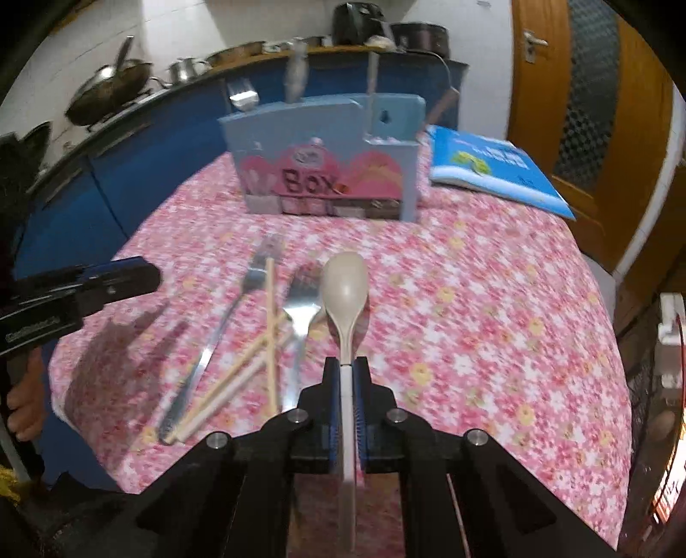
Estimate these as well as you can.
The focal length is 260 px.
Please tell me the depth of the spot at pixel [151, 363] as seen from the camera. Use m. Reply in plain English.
Depth: 0.156 meters.
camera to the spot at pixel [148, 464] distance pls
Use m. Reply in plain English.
About 0.108 meters from the camera.
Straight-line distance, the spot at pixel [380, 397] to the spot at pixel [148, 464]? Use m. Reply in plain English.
About 0.157 meters apart.
